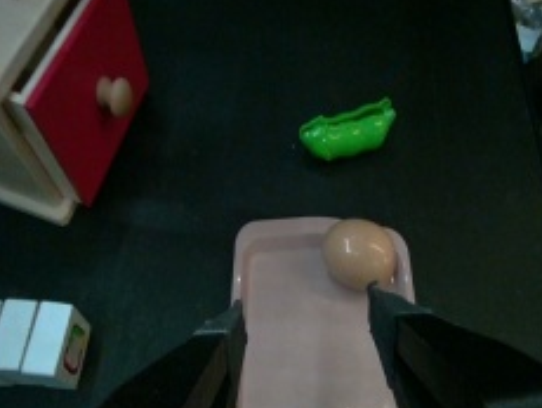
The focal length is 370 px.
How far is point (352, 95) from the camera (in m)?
0.398
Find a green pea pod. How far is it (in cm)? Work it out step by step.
Location: (364, 130)
Edges: (304, 144), (391, 122)
Apparent size = √((391 − 304)² + (144 − 122)²) = 90 px
Actual size ≈ 8.6 cm
Depth = focal length × actual size ÷ apparent size = 370 × 8.6 ÷ 90 = 35.4 cm
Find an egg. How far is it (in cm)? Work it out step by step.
Location: (357, 253)
Edges: (324, 254), (394, 254)
Apparent size = 394 − 324 = 70 px
Actual size ≈ 5.6 cm
Depth = focal length × actual size ÷ apparent size = 370 × 5.6 ÷ 70 = 29.6 cm
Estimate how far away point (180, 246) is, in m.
0.314
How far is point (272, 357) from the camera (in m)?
0.287
